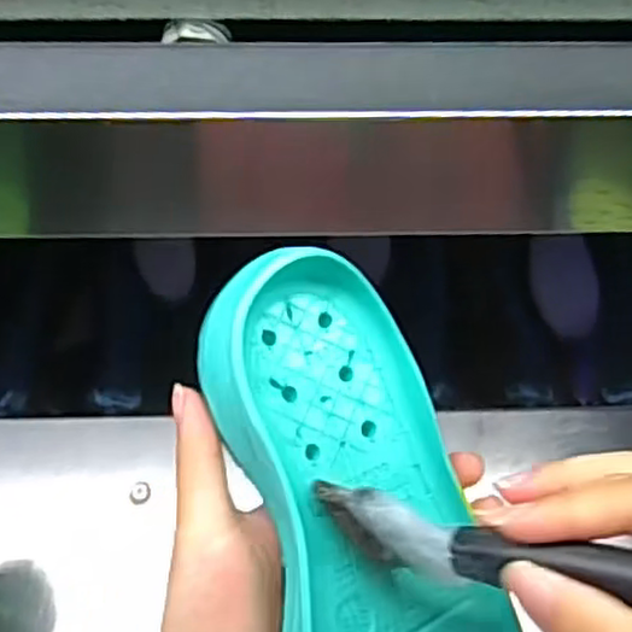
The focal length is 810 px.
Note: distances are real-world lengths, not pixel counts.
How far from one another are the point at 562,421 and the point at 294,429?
0.46 m

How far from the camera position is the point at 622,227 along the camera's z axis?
0.77 m

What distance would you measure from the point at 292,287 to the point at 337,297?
0.73 inches

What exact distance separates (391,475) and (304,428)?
38 mm

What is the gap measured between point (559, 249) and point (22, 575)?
0.54 metres

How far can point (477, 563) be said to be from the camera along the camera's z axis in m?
0.26

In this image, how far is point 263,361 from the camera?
30.3cm

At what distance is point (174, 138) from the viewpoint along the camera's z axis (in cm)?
79.4

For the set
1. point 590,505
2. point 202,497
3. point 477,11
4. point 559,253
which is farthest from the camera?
point 559,253

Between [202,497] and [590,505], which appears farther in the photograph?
[202,497]

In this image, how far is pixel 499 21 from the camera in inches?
13.76

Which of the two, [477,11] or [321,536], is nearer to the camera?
[321,536]

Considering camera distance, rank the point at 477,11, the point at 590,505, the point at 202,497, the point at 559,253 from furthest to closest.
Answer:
the point at 559,253 → the point at 477,11 → the point at 202,497 → the point at 590,505

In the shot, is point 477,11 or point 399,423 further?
point 477,11

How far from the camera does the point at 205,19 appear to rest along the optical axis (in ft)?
1.16

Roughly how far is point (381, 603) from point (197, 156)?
1.963ft

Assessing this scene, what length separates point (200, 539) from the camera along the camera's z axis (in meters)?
0.28

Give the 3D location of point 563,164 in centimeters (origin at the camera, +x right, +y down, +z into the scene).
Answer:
(24.0, -14.6, 75.9)

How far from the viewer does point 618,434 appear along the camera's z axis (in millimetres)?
696

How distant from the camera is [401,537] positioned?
0.28 meters

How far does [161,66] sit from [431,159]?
44.7 cm

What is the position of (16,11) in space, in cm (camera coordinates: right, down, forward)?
(-13.2, -13.4, 35.1)

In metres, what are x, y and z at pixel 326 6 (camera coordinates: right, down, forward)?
(0.005, -0.139, 0.352)
